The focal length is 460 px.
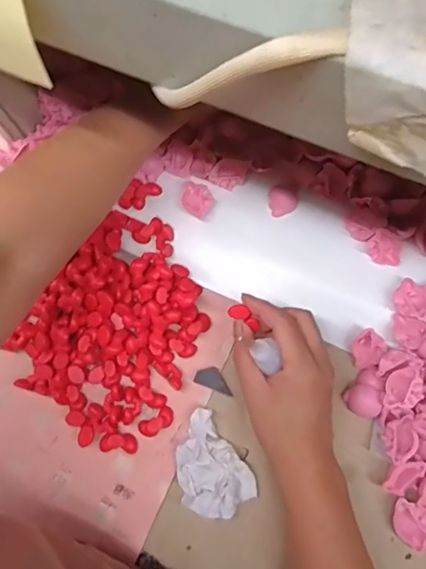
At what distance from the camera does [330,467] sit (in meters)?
0.351

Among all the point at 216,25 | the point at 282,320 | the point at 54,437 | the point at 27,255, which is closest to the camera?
the point at 216,25

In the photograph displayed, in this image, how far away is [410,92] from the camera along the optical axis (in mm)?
166

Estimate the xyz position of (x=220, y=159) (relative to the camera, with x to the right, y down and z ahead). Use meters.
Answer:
(0.007, -0.119, 0.429)

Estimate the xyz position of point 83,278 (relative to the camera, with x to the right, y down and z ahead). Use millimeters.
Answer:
(-115, -6, 413)

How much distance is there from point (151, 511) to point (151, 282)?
188 mm

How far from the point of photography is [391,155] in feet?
0.660

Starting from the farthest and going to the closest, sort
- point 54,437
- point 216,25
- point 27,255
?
1. point 54,437
2. point 27,255
3. point 216,25

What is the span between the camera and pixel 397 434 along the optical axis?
0.375 meters

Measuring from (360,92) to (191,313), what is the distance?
26.8 centimetres

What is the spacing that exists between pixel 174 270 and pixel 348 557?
0.261m

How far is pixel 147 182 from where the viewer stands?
0.443 m

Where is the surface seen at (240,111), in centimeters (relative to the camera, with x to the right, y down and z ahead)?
(1.4, -8.7, 22.7)

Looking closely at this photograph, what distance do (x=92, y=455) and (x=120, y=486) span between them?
3.5 centimetres

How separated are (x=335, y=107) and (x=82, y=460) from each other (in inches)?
13.80

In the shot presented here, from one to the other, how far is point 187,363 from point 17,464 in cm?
16.8

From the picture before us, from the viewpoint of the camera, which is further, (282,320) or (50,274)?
(282,320)

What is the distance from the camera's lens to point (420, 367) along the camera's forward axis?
0.376m

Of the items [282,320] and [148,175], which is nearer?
[282,320]

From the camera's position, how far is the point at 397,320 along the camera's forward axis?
0.398 metres

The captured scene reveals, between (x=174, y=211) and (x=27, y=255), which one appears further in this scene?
(x=174, y=211)

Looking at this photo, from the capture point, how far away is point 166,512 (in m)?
0.387

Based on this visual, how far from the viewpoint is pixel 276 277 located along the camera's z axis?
43.0 centimetres
